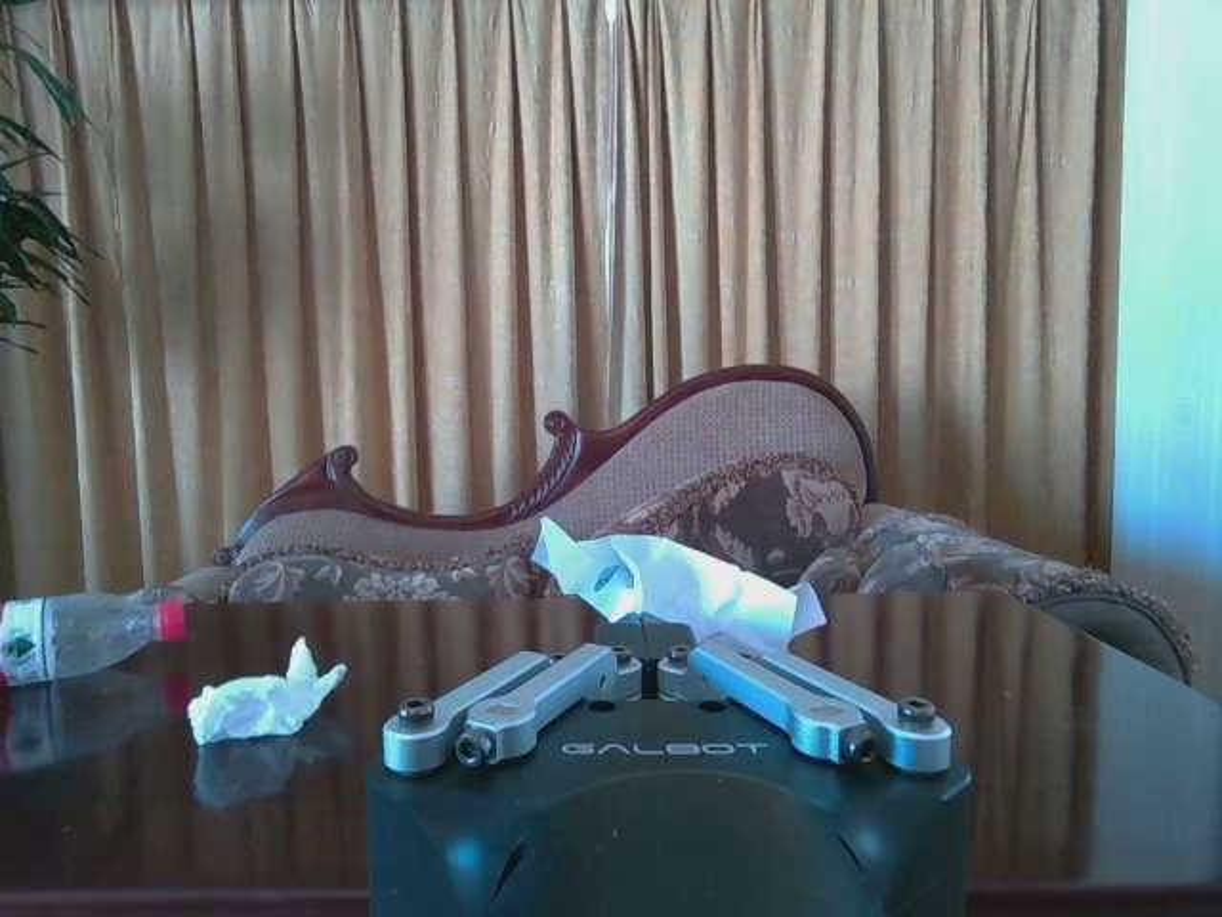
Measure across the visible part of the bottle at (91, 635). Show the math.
Actual size: about 5.7 cm
Edge pixels: (87, 595), (95, 671)
Apparent size = sqrt((95 - 87)^2 + (671 - 595)^2) = 76 px
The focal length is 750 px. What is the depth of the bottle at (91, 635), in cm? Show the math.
Distance from the camera = focal length * actual size / apparent size = 750 * 5.7 / 76 = 56.2 cm
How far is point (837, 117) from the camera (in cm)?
238.1
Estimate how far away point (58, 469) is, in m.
2.437
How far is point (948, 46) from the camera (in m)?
2.364
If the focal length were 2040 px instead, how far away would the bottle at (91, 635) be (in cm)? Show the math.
Distance from the camera = focal length * actual size / apparent size = 2040 * 5.7 / 76 = 153.0 cm
